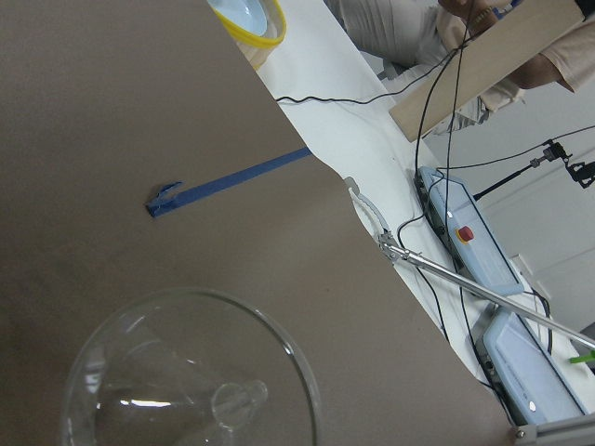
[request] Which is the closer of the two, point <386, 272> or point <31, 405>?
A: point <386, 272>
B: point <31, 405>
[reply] B
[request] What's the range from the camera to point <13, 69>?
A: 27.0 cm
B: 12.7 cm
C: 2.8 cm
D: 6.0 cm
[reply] A
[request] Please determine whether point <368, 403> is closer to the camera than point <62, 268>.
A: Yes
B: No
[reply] B
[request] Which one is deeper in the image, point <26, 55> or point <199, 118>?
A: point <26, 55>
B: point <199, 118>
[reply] B
